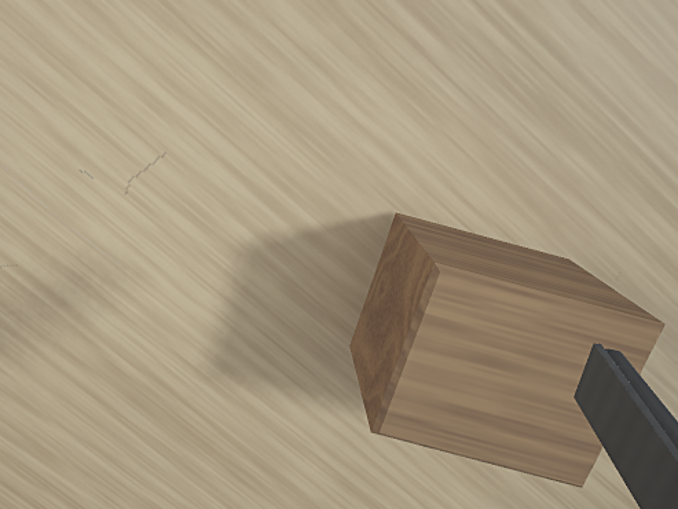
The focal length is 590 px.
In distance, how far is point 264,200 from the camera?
166 millimetres

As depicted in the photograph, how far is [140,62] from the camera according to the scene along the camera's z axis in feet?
0.496

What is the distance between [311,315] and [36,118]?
0.097 m

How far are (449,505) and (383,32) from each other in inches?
5.86

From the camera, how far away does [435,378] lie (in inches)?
5.35

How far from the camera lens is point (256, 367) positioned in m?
0.182

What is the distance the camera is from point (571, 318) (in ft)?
0.440

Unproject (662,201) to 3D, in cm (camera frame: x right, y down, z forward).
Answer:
(8.7, -1.5, 17.8)

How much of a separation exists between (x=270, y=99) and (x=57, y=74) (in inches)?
2.31

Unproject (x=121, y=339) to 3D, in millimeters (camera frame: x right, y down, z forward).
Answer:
(-67, 26, 175)

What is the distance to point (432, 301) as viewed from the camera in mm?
130

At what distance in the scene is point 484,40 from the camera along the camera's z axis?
0.159m

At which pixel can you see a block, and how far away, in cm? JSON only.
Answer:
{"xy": [488, 348], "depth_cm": 13.5}

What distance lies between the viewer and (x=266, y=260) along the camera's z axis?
0.172 meters

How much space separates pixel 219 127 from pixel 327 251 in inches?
1.85
